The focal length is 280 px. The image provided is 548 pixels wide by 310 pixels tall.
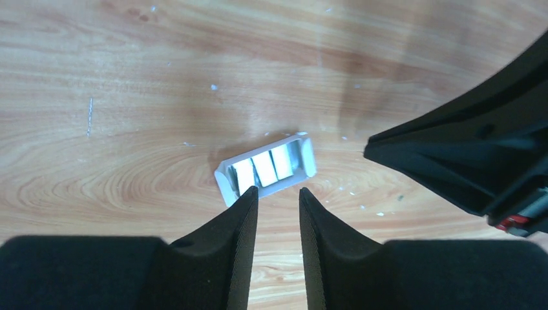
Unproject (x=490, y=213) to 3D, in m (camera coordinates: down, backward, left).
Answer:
(0.033, -0.164, -0.126)

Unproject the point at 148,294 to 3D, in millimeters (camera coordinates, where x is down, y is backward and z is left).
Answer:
(17, -34, 16)

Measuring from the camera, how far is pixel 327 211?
0.351 ft

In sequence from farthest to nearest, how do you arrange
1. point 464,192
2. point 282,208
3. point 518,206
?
1. point 282,208
2. point 464,192
3. point 518,206

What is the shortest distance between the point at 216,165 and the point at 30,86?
10.6cm

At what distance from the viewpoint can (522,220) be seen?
0.485 ft

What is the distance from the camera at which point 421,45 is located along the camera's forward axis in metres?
0.213

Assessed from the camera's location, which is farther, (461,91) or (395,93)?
(461,91)

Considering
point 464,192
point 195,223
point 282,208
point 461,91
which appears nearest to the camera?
point 464,192

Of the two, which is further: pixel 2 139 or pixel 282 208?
pixel 282 208

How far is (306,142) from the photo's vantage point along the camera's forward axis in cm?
19.2

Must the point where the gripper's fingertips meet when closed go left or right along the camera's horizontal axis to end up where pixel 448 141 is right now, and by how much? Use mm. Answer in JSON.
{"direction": "right", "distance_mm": 92}

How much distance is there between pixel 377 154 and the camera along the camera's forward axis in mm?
192

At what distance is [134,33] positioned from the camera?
0.147 m

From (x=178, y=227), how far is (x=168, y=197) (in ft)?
0.083

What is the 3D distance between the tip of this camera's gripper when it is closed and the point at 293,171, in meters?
0.057

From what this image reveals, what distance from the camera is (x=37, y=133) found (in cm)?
14.9

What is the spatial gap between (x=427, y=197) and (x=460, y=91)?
0.351ft

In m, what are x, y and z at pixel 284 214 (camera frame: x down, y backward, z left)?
(0.046, -0.227, -0.005)

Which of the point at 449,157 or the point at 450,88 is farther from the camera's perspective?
the point at 450,88

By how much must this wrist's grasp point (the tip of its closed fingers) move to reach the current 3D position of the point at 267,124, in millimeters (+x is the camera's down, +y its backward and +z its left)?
(-41, -44, 7)

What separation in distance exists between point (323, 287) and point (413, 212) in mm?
256

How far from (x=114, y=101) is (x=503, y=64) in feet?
1.041

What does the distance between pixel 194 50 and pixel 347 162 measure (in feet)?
0.466

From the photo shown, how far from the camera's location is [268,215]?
222 millimetres

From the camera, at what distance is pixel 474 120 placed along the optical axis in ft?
0.461

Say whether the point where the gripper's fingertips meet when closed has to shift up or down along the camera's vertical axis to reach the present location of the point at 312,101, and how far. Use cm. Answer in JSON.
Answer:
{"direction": "up", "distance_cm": 5.9}
